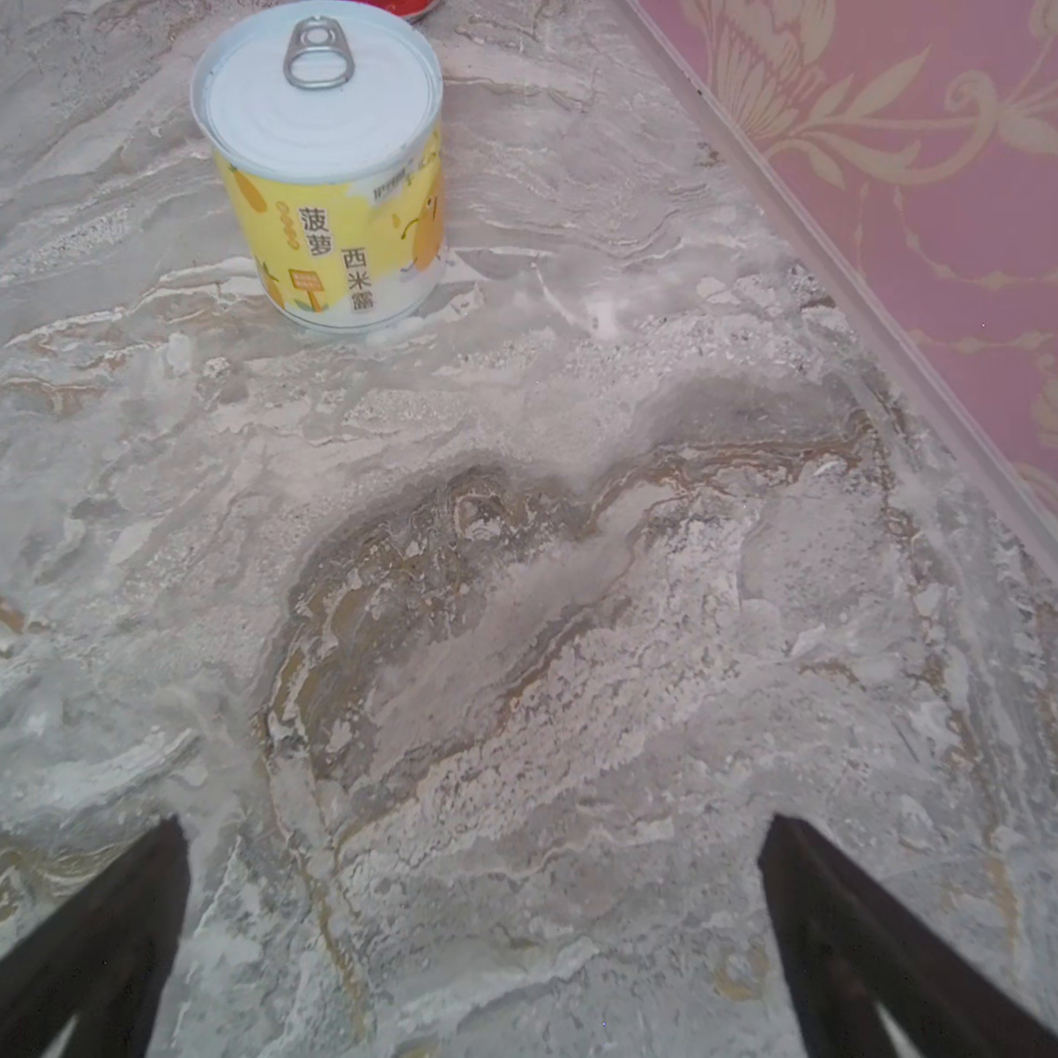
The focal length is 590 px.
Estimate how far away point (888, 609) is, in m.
0.189
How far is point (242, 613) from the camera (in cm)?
18.4
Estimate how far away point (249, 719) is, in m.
0.173
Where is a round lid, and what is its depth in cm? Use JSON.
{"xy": [320, 78], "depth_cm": 18.1}
